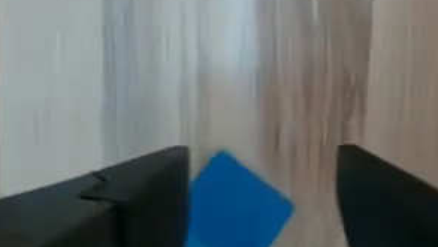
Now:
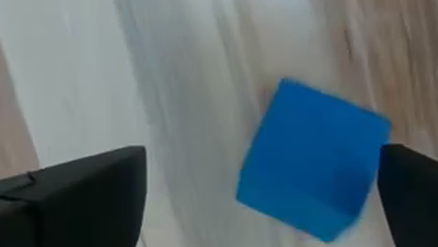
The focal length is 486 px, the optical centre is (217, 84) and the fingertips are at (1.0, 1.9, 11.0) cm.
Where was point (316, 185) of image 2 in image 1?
[221, 242]
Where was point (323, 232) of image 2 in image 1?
out of view
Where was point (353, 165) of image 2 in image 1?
[256, 234]
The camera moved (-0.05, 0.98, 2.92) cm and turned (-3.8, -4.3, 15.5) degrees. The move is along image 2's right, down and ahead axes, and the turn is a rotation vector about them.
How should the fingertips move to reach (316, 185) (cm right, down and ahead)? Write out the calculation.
Same point in image 1: (221, 242)
Lens distortion: small
With the camera's turn undone = (221, 242) rotated by (3.8, 4.3, -15.5) degrees = (294, 197)
Disparity in x = 294 - 316 = -22 px
Pixels from centre = 294 - 217 = 77 px
Depth = (focal length * move right - pixels from centre * move ahead) / disparity = (486 * (-0.05) - 77 * 2.92) / (-22) = (-24.3 - 224.84) / (-22) = -249.14 / (-22) = 11.3 cm
Right of the camera = (x - centre x) * depth / focal length = (316 - 217) * 11.3 / 486 = 2.3 cm
Down from the camera = (y - centre y) * depth / focal length = (185 - 84) * 11.3 / 486 = 2.3 cm
Offset = (right, down, depth) - fingertips = (2.3, 2.3, 11.3) - (1.0, 1.9, 11.0) = (1.3, 0.4, 0.3) cm
Between the fingers? yes
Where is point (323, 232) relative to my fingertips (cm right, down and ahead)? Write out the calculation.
Same point in image 1: out of view, so can't triangulate
Depth ~ 12.4 cm
Right of the camera = (x - centre x) * depth / focal length = (323 - 217) * 12.4 / 486 = 2.7 cm
Down from the camera = (y - centre y) * depth / focal length = (232 - 84) * 12.4 / 486 = 3.8 cm
Offset = (right, down, depth) - fingertips = (2.7, 3.8, 12.4) - (1.0, 1.9, 11.0) = (1.7, 1.9, 1.4) cm
Between the fingers? no
